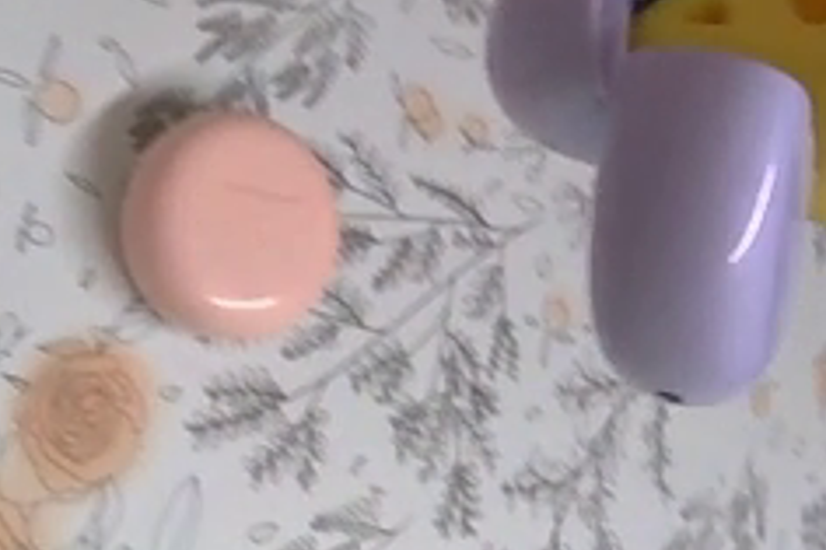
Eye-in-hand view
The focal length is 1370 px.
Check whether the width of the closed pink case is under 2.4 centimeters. No
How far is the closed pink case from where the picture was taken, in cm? 28.2
